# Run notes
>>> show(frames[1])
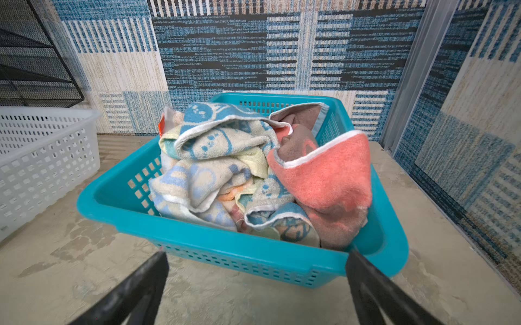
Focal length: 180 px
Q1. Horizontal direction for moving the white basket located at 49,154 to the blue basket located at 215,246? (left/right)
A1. Right

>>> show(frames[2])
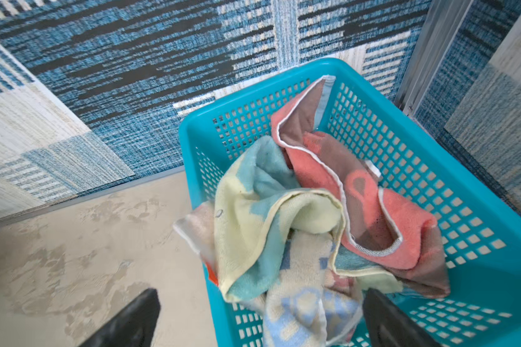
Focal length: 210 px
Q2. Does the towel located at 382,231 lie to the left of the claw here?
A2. Nope

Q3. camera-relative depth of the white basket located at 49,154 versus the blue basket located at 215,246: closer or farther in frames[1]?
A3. Farther

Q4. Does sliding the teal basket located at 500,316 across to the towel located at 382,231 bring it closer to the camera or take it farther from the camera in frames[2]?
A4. Farther

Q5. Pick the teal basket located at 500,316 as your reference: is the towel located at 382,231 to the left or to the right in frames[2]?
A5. Left

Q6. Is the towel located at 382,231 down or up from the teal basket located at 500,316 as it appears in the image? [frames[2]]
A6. Up

